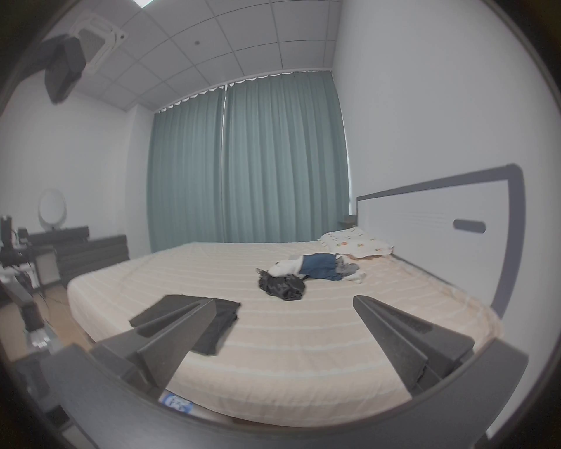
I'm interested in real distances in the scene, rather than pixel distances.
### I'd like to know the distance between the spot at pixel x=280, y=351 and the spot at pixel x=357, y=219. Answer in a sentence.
The distance of the spot at pixel x=280, y=351 from the spot at pixel x=357, y=219 is about 58.9 in.

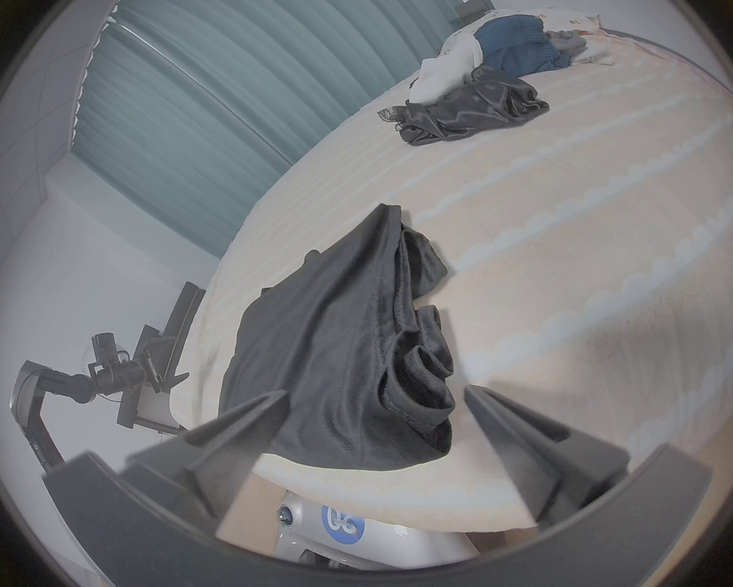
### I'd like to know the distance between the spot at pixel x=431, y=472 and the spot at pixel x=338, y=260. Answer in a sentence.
The distance of the spot at pixel x=431, y=472 from the spot at pixel x=338, y=260 is about 7.6 in.

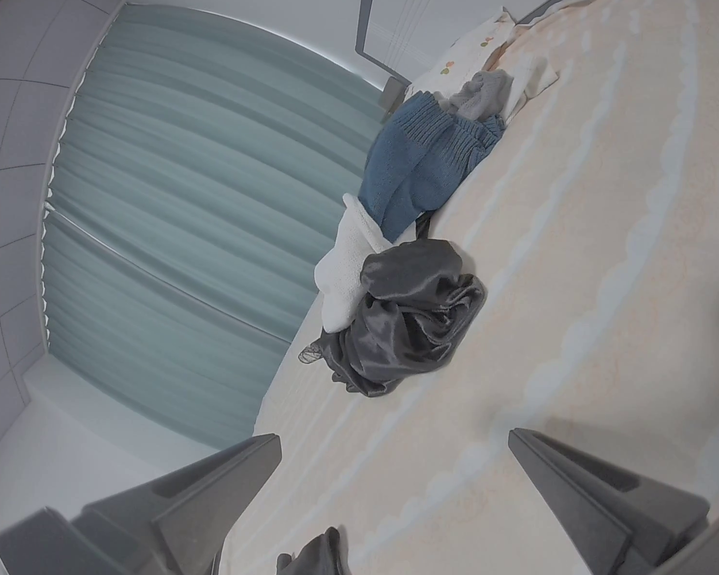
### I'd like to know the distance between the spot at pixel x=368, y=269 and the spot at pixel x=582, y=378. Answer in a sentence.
The distance of the spot at pixel x=368, y=269 from the spot at pixel x=582, y=378 is about 7.1 in.

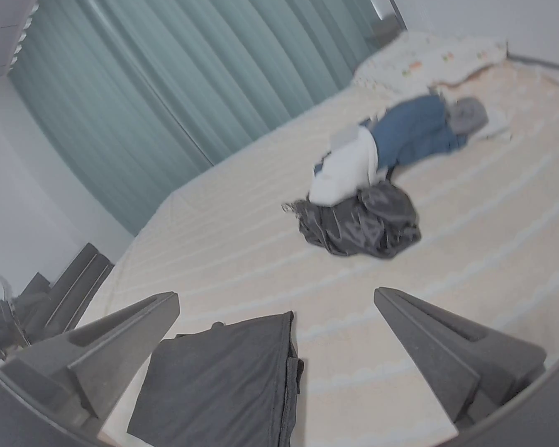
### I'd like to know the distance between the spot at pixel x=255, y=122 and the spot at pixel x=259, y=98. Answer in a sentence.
The distance of the spot at pixel x=255, y=122 from the spot at pixel x=259, y=98 is about 7.5 in.

